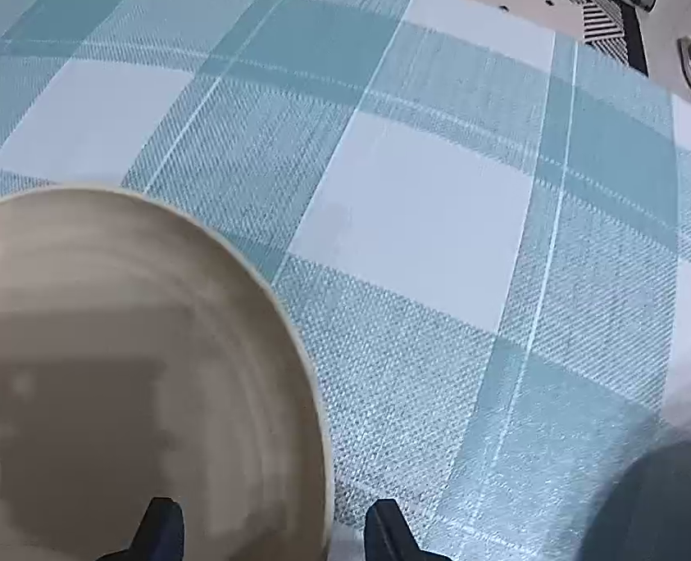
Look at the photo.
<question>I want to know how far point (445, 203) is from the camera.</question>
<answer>~19.1 cm</answer>
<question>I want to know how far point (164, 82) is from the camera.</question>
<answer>~21.4 cm</answer>
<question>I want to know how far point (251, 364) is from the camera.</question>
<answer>~15.5 cm</answer>
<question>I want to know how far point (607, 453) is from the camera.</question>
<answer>~15.7 cm</answer>
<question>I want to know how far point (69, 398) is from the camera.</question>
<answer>~15.4 cm</answer>
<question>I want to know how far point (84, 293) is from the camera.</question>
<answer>~16.2 cm</answer>
